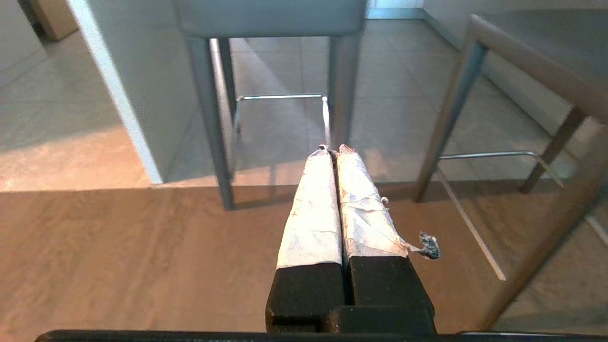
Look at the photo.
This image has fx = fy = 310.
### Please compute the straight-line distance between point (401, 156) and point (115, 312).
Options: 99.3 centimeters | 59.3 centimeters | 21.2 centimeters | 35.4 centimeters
99.3 centimeters

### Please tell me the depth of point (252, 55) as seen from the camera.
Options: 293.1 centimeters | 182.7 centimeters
182.7 centimeters

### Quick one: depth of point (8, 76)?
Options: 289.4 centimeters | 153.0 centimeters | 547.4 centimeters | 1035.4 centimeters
153.0 centimeters

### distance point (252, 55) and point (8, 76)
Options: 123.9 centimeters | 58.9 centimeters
123.9 centimeters

